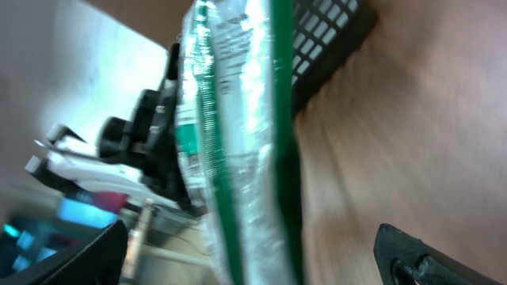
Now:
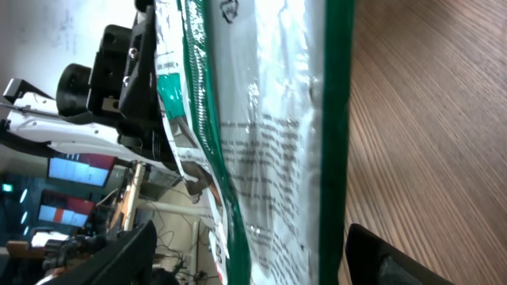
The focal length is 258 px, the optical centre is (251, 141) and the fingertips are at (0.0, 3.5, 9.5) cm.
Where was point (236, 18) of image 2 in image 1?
[229, 90]
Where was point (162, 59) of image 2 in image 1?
[183, 114]
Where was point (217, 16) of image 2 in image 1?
[219, 89]
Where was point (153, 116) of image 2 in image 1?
[170, 157]
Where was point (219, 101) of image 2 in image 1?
[221, 143]
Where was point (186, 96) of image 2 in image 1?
[198, 139]
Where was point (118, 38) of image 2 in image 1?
[152, 99]
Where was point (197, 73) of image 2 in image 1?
[207, 124]
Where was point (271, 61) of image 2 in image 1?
[250, 118]
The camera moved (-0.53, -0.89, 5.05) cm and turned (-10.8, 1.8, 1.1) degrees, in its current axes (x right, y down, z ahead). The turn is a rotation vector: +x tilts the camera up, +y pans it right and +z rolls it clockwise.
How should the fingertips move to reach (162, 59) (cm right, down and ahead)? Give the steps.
Match in image 1: (183, 114)
Lens distortion: small
Corrected for the turn = (183, 114) rotated by (10.8, -1.8, -1.1) degrees = (170, 64)
Disparity in x = 170 − 162 = 8 px, too small to triangulate
Estimated depth ≈ 12.6 cm
Right of the camera = (x − centre x) × depth ÷ focal length = (162 − 251) × 12.6 ÷ 258 = -4.3 cm
Down from the camera = (y − centre y) × depth ÷ focal length = (59 − 141) × 12.6 ÷ 258 = -4.0 cm
From the fingertips = (right, down, depth) − fingertips = (-4.3, -4.0, 12.6) − (0.0, 3.5, 9.5) = (-4.3, -7.5, 3.1) cm
Would the fingertips close on that exact spot? no
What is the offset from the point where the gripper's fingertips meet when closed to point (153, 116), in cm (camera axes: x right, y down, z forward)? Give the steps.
Match in image 1: (170, 157)
Lens distortion: small
Corrected for the turn = (170, 157) rotated by (10.8, -1.8, -1.1) degrees = (160, 110)
Disparity in x = 160 − 153 = 7 px, too small to triangulate
Estimated depth ≈ 18.6 cm
Right of the camera = (x − centre x) × depth ÷ focal length = (153 − 251) × 18.6 ÷ 258 = -7.1 cm
Down from the camera = (y − centre y) × depth ÷ focal length = (116 − 141) × 18.6 ÷ 258 = -1.8 cm
From the fingertips = (right, down, depth) − fingertips = (-7.1, -1.8, 18.6) − (0.0, 3.5, 9.5) = (-7.1, -5.3, 9.1) cm
Would the fingertips close on that exact spot? no
